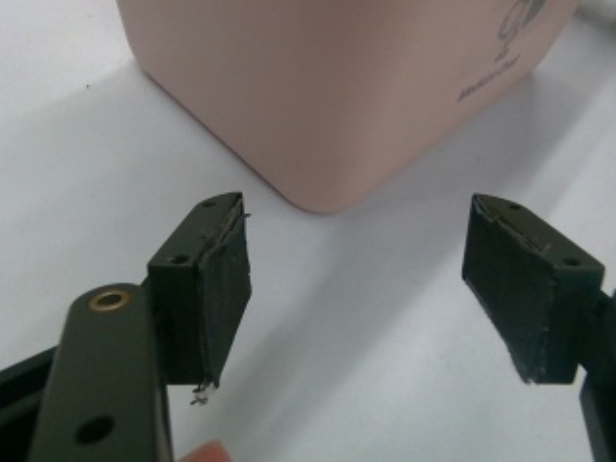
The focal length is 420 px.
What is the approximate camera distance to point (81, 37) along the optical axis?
227 mm

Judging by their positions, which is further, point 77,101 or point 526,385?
point 77,101

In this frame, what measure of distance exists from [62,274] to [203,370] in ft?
0.311

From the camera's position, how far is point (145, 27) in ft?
0.594

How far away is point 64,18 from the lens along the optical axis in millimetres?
236

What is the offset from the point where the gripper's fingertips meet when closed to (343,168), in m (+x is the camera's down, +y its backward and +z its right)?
(-0.018, -0.042, 0.002)

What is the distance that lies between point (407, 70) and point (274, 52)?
0.041 meters

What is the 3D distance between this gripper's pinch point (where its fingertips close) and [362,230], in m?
0.068

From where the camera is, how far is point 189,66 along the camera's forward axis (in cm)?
17.2

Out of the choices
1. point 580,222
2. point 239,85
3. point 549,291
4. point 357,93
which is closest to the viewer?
point 549,291

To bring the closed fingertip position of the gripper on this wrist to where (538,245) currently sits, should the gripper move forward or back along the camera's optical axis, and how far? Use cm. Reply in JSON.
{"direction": "back", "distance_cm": 2.8}

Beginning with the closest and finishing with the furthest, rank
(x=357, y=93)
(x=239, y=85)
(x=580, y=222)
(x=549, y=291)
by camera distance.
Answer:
(x=549, y=291)
(x=357, y=93)
(x=239, y=85)
(x=580, y=222)

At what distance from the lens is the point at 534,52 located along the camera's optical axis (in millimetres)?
227

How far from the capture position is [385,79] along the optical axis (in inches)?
4.76

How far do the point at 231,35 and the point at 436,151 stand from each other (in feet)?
0.376

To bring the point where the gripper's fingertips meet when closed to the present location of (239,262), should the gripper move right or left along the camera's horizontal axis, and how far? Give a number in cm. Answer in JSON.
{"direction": "left", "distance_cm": 2.7}

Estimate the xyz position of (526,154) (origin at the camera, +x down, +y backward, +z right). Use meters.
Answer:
(-0.040, -0.214, 0.116)

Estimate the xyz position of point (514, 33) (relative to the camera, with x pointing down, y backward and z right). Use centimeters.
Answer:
(-8.7, -17.7, 9.1)

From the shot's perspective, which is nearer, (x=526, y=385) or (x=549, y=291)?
(x=549, y=291)

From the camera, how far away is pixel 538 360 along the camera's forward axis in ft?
0.256

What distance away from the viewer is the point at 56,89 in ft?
0.663

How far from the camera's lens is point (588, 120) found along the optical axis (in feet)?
0.783

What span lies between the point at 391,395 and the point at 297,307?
44 millimetres

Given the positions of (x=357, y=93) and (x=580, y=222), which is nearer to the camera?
(x=357, y=93)

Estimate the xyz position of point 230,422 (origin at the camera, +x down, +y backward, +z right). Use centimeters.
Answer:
(5.8, -12.7, -2.3)

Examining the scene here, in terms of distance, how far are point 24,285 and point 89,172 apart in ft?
0.173

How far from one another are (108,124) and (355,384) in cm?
15.5
